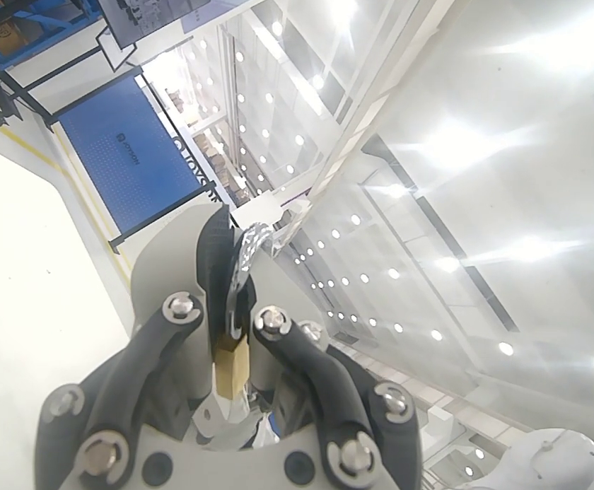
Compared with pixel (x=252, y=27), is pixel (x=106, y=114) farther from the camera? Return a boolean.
False
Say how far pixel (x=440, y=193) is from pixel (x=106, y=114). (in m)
Approximately 4.12 metres
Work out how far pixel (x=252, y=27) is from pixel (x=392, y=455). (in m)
Approximately 6.36 metres
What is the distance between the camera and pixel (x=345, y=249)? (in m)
Approximately 7.45 metres
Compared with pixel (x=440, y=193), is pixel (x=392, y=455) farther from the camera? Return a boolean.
False
